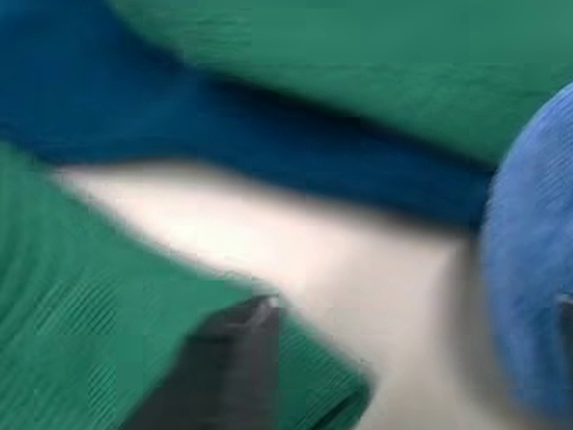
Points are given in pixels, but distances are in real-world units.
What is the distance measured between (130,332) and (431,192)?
0.197 ft

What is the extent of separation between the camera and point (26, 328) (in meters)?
0.115

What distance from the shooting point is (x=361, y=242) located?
13.4 centimetres

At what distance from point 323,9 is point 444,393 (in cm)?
7.1

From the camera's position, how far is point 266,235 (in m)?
0.139

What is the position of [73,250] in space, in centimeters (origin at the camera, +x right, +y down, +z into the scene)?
(-3.9, 0.7, 12.9)

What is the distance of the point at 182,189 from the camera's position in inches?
5.89

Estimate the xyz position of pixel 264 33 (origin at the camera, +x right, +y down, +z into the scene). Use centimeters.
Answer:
(-0.4, -3.3, 12.7)

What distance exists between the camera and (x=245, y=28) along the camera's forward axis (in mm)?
129

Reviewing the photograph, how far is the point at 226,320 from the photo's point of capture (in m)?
0.085

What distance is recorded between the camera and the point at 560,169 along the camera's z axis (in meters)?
0.096

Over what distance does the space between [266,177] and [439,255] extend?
3.9 cm

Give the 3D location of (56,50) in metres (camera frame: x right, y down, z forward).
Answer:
(-0.056, -0.040, 0.174)

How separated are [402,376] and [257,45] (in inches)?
2.61

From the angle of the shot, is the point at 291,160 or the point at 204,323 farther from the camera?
the point at 291,160

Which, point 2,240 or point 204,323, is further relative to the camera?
point 2,240

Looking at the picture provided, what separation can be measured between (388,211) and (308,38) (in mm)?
38

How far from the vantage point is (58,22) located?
0.594 feet

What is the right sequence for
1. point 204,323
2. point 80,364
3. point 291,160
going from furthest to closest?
1. point 291,160
2. point 80,364
3. point 204,323

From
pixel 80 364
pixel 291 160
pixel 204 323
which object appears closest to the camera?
pixel 204 323

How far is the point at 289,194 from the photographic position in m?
0.144

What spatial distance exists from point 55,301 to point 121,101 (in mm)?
57

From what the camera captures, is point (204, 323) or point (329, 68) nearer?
point (204, 323)
